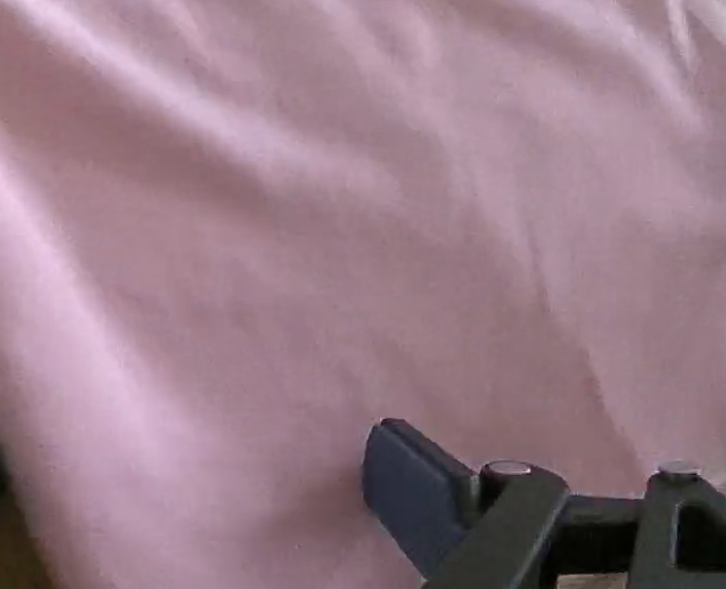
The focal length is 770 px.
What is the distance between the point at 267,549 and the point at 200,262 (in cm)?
7.3

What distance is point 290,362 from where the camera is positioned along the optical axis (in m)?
0.18

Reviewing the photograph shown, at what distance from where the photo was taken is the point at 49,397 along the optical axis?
0.489 ft

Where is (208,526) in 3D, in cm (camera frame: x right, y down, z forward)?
(-3.1, 4.9, 15.4)

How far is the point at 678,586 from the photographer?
7.6 cm

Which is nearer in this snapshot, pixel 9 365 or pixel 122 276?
pixel 9 365

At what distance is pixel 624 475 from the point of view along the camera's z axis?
18.4cm

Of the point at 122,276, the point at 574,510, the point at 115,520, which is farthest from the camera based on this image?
the point at 122,276

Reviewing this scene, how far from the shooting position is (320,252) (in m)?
0.20

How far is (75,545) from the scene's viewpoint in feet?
0.45

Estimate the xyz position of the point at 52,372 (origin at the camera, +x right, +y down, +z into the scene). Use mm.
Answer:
(-64, 17, 152)

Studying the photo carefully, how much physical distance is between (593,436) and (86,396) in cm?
12.4

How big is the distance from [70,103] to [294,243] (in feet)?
0.25

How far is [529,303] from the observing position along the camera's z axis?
0.676 feet

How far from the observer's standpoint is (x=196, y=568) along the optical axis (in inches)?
5.79

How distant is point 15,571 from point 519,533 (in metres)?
0.10

